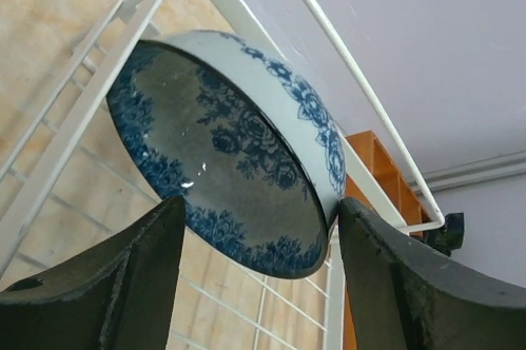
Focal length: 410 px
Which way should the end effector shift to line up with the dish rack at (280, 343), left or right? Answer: My answer: right.
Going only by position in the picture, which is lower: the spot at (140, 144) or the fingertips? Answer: The fingertips are lower in the picture.
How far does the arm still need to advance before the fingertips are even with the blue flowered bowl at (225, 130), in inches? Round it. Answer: 2 inches along the approach axis.
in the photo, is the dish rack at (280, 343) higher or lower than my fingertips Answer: In the photo, the dish rack at (280, 343) appears lower than the fingertips.
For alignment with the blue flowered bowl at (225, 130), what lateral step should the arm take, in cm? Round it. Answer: 2 centimeters left.
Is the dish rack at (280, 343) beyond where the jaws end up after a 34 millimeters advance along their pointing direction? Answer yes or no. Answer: No.
